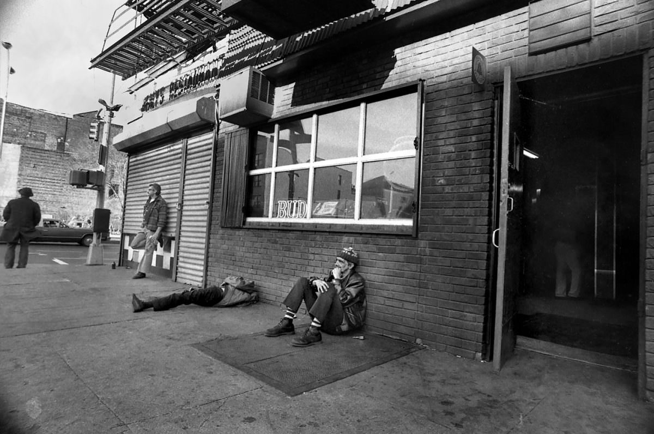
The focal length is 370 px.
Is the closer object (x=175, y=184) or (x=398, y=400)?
(x=398, y=400)

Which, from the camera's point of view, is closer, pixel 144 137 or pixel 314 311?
pixel 314 311

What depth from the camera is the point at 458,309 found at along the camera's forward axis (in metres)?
3.78

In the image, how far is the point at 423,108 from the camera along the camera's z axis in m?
4.25

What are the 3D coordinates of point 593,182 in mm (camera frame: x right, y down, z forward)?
(5023, -641, 6879)

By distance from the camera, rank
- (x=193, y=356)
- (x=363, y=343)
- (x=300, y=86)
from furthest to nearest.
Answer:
(x=300, y=86) → (x=363, y=343) → (x=193, y=356)

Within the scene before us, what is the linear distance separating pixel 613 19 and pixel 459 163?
1738mm

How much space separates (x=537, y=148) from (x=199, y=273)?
6625 mm

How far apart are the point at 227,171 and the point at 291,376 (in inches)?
192

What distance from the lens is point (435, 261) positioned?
13.1 ft

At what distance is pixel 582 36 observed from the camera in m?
3.30

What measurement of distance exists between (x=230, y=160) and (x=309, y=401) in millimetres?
5379

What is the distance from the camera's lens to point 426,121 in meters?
4.23

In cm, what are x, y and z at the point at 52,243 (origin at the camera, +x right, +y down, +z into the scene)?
(-1443, 139, 1922)

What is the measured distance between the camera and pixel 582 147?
6.54m

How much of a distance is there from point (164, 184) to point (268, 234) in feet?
14.6

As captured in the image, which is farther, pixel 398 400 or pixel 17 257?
pixel 17 257

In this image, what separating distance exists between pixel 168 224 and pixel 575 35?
8273 millimetres

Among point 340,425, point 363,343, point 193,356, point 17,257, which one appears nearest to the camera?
point 340,425

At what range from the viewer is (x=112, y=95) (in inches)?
468

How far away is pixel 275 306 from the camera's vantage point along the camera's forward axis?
19.0 ft

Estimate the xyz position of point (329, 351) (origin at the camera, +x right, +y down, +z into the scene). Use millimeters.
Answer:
(25, 1374, 3723)

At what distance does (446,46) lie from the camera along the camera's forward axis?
13.7 feet
